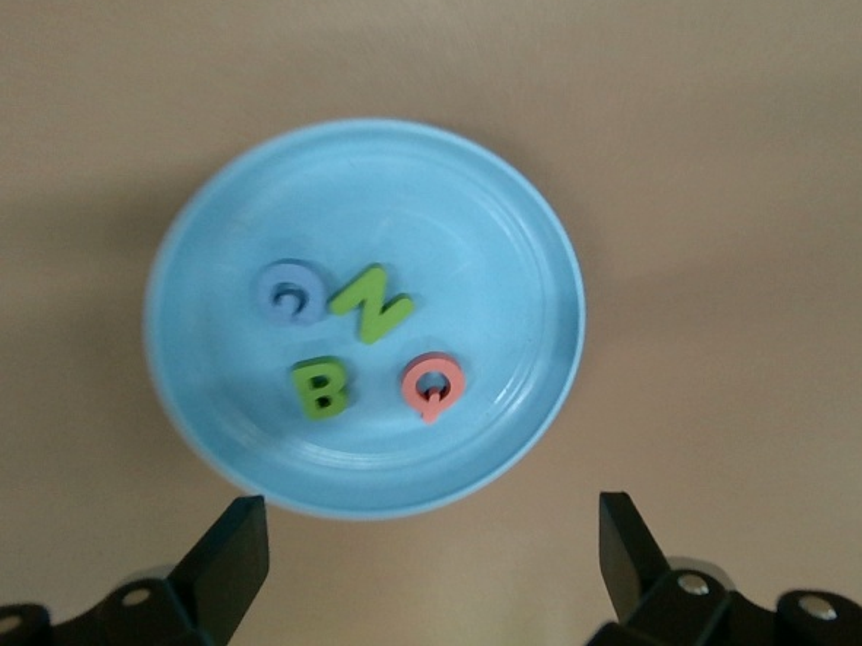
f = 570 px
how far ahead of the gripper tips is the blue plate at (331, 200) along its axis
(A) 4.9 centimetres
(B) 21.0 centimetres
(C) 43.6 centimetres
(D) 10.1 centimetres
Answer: D
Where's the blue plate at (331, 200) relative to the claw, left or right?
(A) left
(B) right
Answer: A
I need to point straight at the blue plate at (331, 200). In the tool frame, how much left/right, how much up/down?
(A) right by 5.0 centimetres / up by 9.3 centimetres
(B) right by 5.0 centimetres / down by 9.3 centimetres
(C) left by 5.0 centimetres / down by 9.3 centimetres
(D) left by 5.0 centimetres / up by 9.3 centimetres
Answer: D
